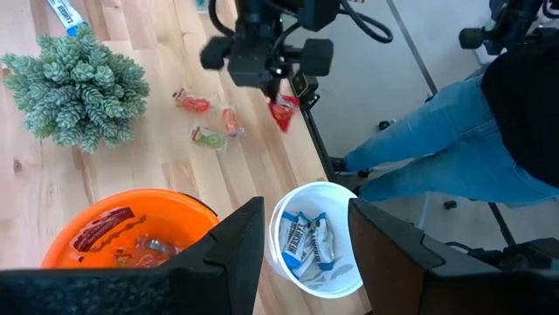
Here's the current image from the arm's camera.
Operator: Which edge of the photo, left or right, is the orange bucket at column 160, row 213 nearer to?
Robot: left
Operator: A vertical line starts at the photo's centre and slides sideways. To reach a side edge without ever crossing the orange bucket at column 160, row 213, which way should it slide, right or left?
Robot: right
